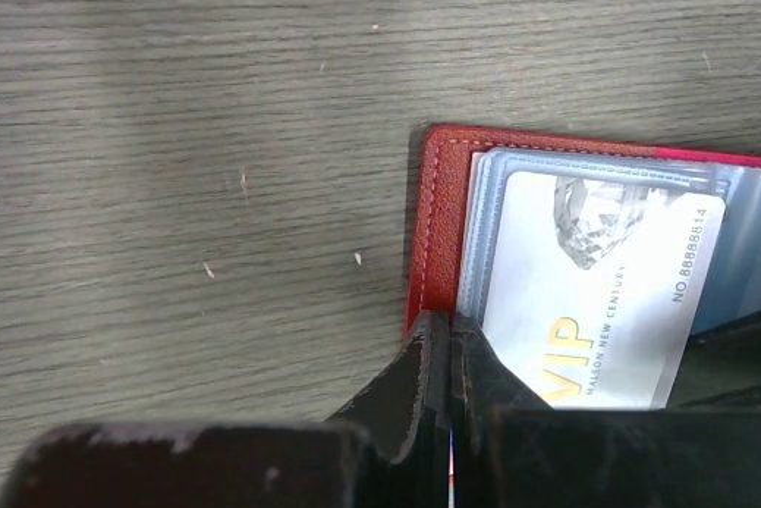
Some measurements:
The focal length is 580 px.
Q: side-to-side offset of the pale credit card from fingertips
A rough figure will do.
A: Probably 4 cm to the right.
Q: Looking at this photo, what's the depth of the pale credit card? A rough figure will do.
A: It's 15 cm away.
